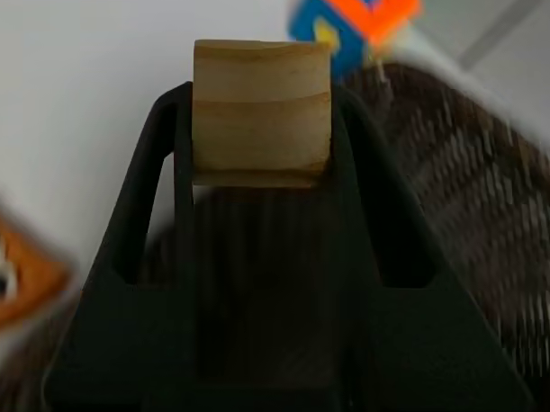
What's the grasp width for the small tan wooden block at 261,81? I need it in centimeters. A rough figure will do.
Looks like 3 cm.
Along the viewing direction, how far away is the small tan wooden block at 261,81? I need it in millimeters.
Estimated at 117 mm.
